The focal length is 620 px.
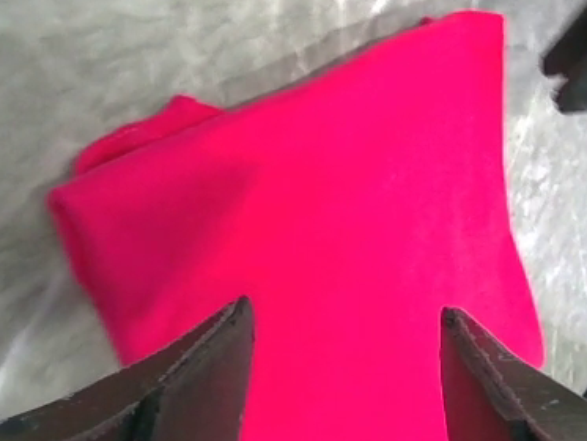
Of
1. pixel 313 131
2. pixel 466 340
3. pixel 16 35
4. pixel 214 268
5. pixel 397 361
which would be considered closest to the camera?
pixel 466 340

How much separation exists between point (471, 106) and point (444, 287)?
0.090 m

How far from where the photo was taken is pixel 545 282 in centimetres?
41.9

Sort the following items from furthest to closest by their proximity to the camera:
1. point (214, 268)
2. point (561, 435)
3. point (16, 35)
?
point (214, 268), point (16, 35), point (561, 435)

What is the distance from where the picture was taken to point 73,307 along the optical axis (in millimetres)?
198

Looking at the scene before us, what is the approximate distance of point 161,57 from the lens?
0.211 m

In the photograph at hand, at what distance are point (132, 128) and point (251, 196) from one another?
4.2 centimetres

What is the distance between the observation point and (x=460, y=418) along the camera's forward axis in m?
0.114

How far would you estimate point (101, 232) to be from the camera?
0.181 meters

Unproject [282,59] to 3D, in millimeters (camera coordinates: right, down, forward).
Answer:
(-4, -63, 246)

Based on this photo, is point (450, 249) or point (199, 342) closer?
point (199, 342)

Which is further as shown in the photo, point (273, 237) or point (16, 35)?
point (273, 237)

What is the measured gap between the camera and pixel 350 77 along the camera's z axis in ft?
0.783

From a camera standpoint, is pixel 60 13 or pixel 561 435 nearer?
pixel 561 435

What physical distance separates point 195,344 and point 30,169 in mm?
100

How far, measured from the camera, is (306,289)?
0.228 metres

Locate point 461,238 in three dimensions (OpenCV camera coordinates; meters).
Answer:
(0.084, 0.009, 0.298)

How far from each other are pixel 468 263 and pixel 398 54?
0.368 ft

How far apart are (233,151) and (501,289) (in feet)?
0.630

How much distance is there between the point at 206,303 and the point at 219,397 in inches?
3.47

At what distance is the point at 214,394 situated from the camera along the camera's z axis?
116 mm

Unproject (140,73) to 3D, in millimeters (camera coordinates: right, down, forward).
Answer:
(-48, -47, 207)

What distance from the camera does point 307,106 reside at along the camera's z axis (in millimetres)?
225
